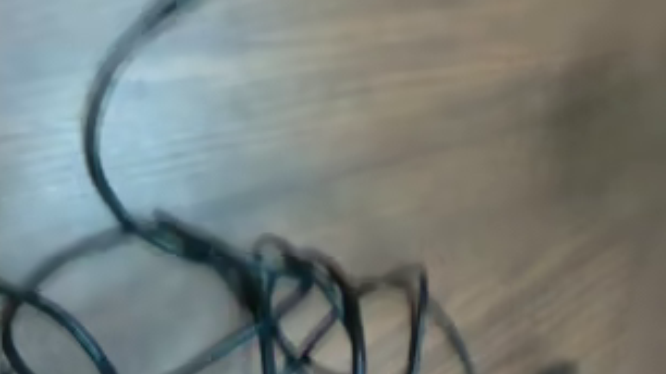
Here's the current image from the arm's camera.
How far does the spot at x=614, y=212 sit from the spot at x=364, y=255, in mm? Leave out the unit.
188
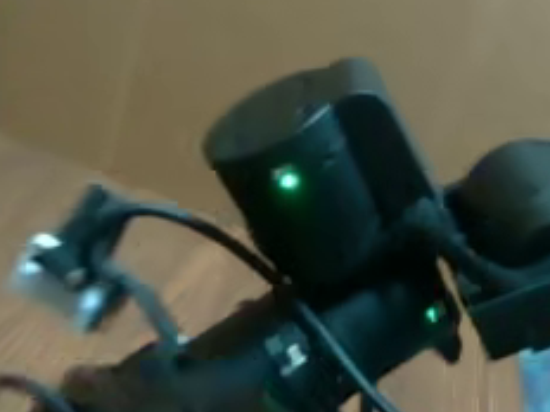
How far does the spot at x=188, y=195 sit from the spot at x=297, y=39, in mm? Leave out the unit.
257
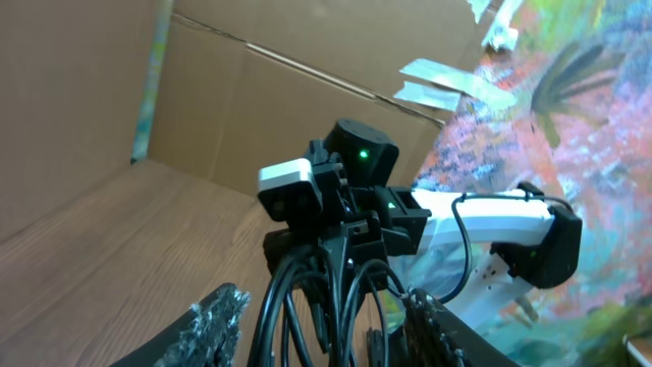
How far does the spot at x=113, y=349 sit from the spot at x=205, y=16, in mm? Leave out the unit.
789
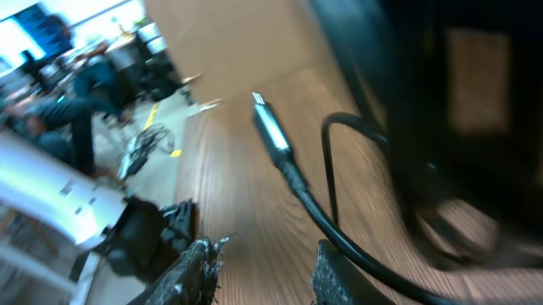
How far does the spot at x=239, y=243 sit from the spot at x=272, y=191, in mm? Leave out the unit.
113
